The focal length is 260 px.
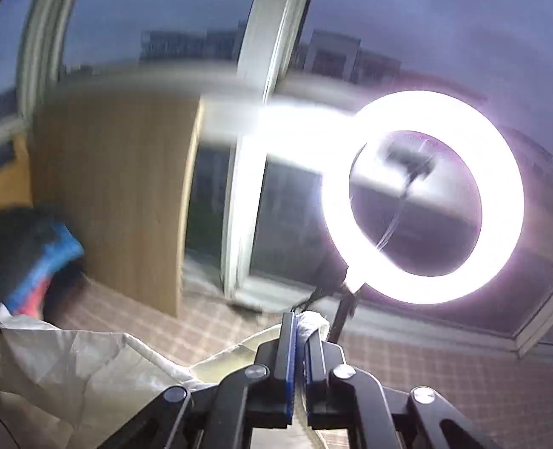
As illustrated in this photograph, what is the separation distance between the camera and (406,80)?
33.9 cm

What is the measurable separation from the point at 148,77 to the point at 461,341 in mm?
879

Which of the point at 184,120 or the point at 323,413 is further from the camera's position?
the point at 184,120

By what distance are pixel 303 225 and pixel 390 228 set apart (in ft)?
0.673

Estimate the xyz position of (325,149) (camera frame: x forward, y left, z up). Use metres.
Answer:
(0.357, -0.068, 0.108)

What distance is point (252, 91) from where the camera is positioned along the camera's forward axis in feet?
1.123

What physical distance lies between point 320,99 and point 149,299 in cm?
46.6

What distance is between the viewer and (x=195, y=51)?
14.48 inches

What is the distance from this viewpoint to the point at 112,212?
421 mm

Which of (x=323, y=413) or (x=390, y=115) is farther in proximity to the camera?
(x=390, y=115)

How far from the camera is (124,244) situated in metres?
0.433

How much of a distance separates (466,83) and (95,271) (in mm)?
813

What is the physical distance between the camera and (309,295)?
0.558m

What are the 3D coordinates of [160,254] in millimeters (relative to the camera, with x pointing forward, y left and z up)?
(421, 203, -48)

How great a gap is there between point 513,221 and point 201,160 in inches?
18.88

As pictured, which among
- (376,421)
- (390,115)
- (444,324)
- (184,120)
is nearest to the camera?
(376,421)

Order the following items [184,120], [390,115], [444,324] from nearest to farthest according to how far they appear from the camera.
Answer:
1. [390,115]
2. [184,120]
3. [444,324]

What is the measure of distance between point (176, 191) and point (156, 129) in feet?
0.350

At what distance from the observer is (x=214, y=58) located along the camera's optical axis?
360mm

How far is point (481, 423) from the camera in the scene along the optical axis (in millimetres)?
289

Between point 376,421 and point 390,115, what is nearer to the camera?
point 376,421

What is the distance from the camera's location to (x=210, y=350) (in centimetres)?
41.5

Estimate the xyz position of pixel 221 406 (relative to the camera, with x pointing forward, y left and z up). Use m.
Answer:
(0.058, 0.016, -0.049)
